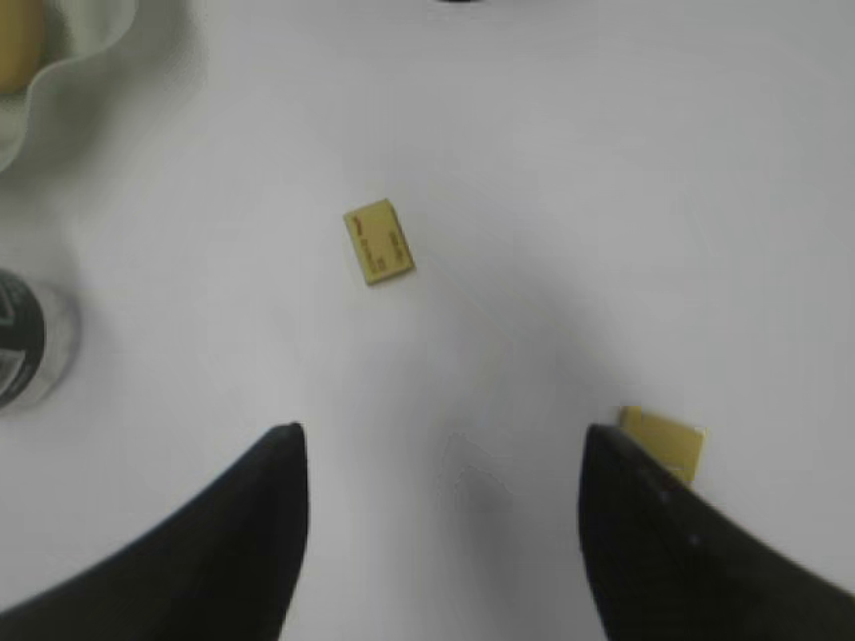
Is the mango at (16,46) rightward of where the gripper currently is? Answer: Nope
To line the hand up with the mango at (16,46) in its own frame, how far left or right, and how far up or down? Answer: 174 millimeters to the left, then 71 millimeters up
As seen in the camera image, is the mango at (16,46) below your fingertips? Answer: Nope
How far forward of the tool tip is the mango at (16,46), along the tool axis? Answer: 192 millimeters
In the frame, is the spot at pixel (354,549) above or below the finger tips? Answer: Below
